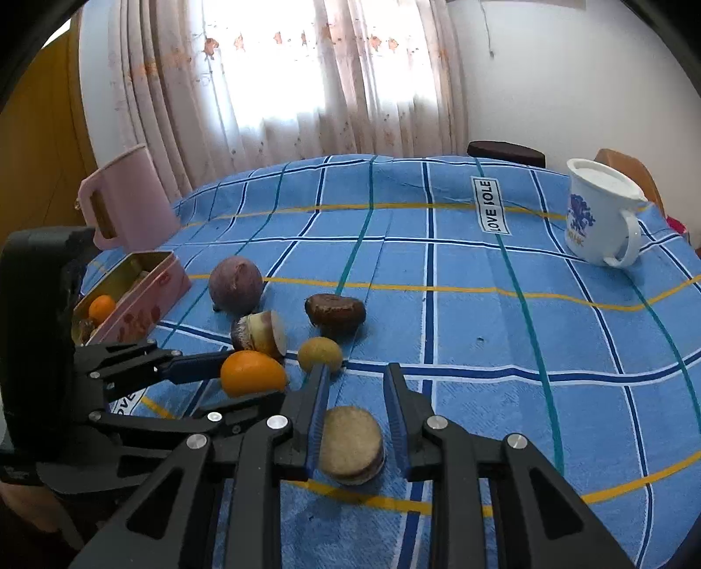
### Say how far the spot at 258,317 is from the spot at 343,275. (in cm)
9.6

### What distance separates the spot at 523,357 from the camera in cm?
14.3

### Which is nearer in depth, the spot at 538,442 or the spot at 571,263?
spot at 538,442

